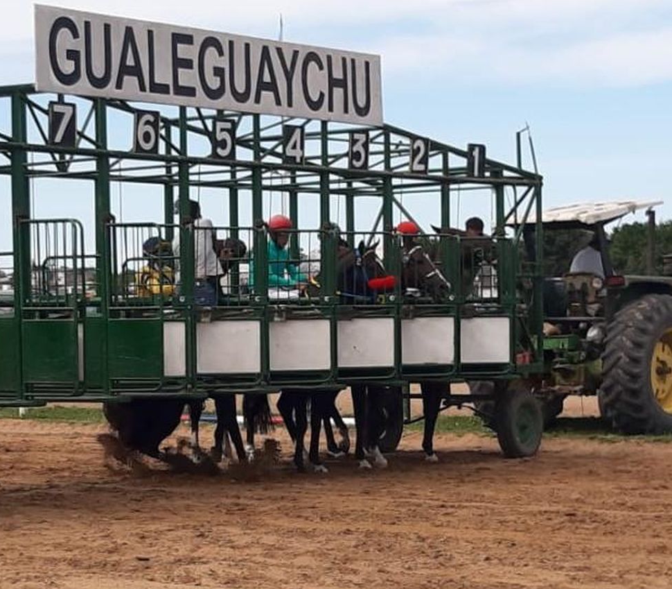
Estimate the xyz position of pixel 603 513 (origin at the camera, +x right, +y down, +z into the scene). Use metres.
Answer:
(1.82, 1.49, 11.35)

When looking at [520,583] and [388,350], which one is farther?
[388,350]

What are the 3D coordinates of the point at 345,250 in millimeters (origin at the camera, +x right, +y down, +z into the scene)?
(81, -380, 14349)

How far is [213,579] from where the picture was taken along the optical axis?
891 centimetres

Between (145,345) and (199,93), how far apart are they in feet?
7.60

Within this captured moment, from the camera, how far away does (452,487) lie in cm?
1326

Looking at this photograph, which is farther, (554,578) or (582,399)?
(582,399)

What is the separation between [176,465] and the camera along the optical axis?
47.6 ft

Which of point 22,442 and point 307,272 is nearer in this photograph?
point 307,272

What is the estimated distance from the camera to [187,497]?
12.7 m

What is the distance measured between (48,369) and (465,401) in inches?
200

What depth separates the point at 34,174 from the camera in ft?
43.3

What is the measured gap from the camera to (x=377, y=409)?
589 inches

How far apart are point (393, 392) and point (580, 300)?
3.10 meters

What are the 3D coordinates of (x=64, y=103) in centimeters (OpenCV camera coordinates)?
(-210, -147, 1261)

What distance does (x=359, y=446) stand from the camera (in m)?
14.9

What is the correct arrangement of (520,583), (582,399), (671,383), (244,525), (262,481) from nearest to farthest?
(520,583) < (244,525) < (262,481) < (671,383) < (582,399)

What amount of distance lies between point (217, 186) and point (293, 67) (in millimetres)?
1455

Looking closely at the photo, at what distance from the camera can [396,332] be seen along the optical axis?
47.5ft

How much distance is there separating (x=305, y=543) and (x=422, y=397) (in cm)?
555

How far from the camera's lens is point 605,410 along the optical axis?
16902 mm

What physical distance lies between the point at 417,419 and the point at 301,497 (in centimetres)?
376

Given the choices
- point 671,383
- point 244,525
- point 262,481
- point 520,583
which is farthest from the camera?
point 671,383
